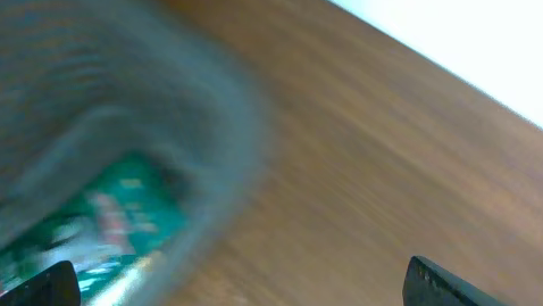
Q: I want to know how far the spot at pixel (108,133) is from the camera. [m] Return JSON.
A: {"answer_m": 0.476}
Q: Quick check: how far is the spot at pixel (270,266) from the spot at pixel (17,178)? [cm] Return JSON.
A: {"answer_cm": 35.0}
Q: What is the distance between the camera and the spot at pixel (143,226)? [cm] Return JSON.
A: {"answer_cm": 43.1}
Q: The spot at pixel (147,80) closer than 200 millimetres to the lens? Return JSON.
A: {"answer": false}
